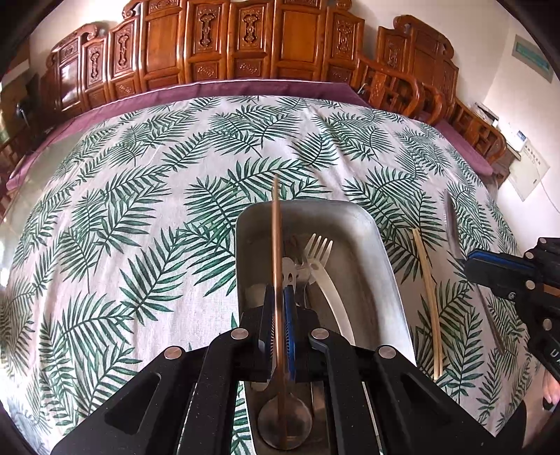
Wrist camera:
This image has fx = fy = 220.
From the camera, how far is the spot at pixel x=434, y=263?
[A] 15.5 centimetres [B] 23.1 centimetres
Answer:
[B] 23.1 centimetres
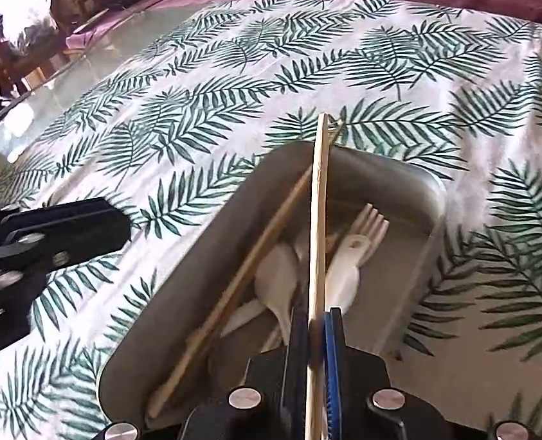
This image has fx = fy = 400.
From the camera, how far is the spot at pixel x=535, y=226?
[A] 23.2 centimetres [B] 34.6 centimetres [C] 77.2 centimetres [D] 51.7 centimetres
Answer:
[A] 23.2 centimetres
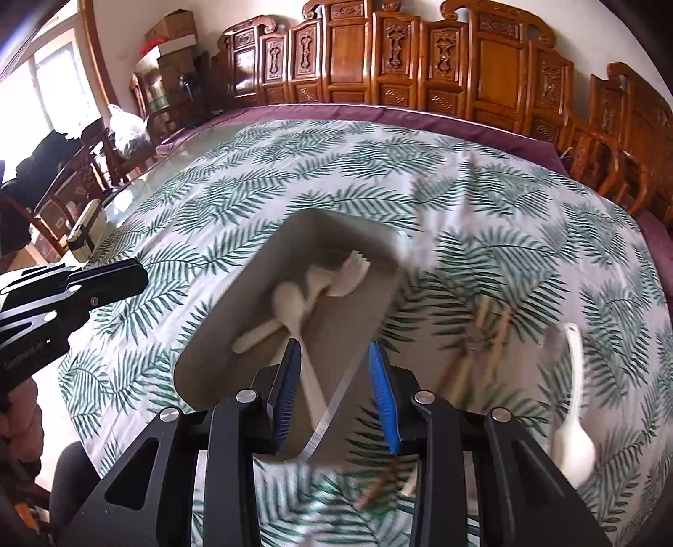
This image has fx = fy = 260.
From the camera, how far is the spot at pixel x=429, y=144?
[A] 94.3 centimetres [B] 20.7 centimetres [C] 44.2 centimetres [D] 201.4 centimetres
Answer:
[C] 44.2 centimetres
